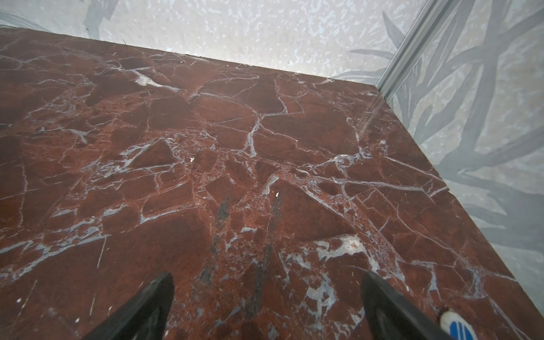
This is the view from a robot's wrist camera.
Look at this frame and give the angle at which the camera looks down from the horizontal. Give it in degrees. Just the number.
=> 49
